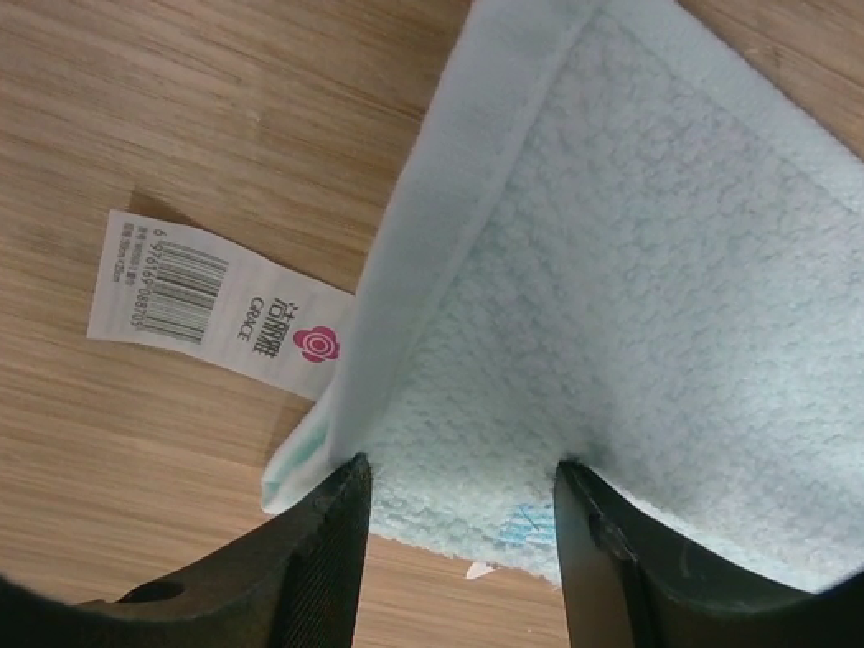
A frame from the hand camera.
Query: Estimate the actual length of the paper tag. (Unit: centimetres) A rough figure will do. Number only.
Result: 4
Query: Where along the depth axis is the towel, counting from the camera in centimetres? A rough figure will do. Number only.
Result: 11
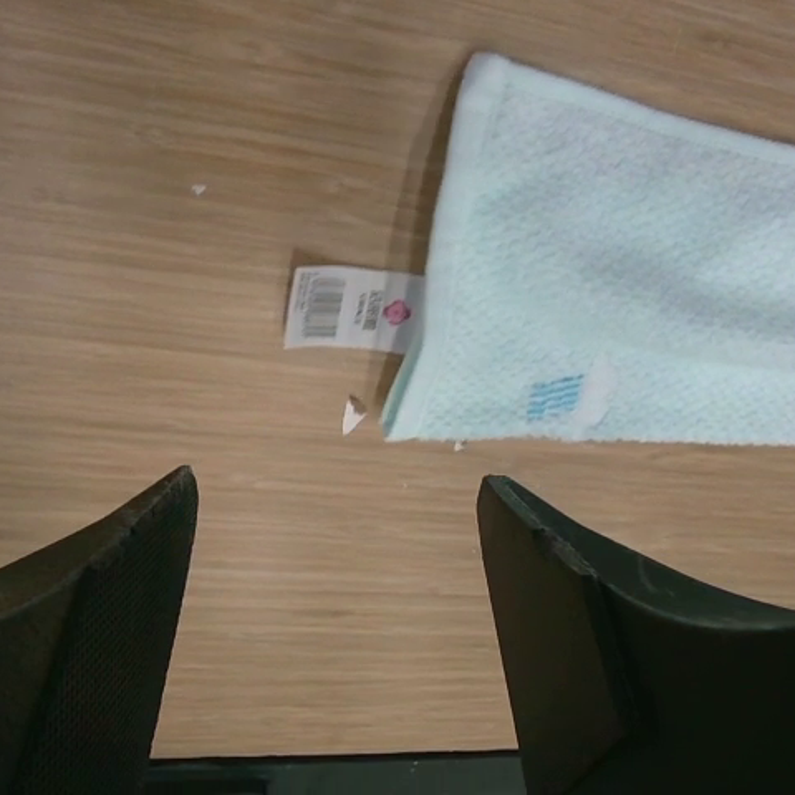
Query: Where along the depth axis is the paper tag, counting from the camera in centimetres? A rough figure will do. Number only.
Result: 23
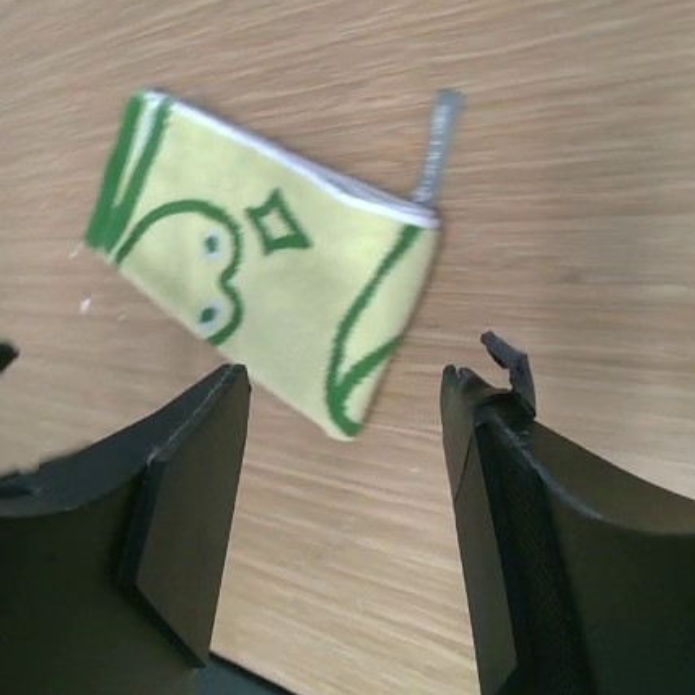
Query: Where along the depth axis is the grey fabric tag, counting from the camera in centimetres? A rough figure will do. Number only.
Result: 31
